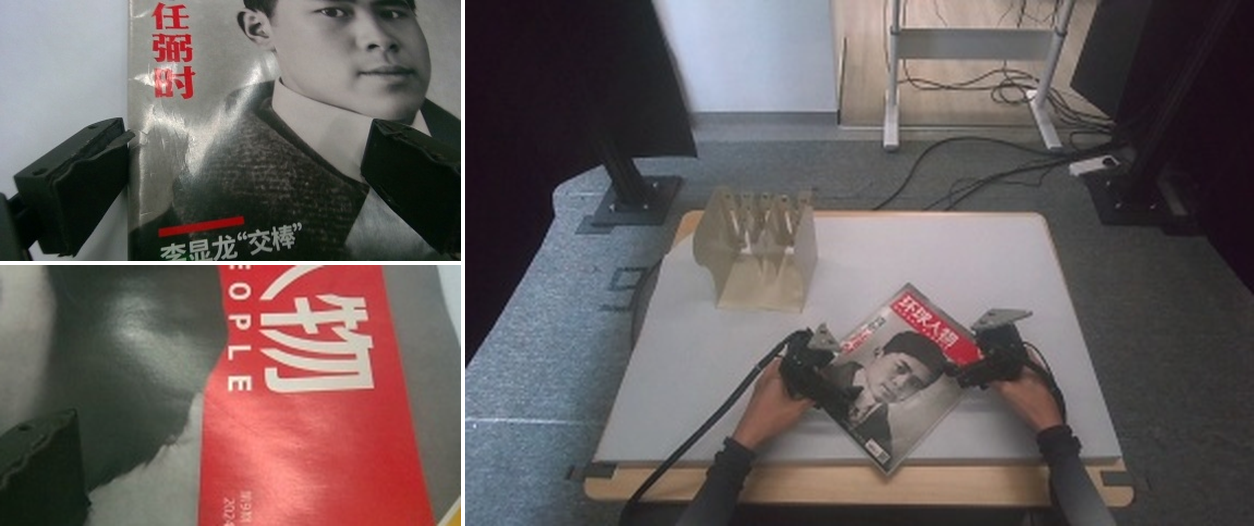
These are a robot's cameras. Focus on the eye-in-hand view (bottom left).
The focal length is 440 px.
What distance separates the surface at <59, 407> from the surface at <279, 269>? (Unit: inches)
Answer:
~2.5 inches.
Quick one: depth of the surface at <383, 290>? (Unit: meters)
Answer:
~0.118 meters.
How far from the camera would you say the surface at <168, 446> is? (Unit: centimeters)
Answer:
~9.3 centimeters.
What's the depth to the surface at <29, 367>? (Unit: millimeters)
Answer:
~107 millimeters.
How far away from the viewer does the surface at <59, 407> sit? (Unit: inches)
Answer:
~3.9 inches.
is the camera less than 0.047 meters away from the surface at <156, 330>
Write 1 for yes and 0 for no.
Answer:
0
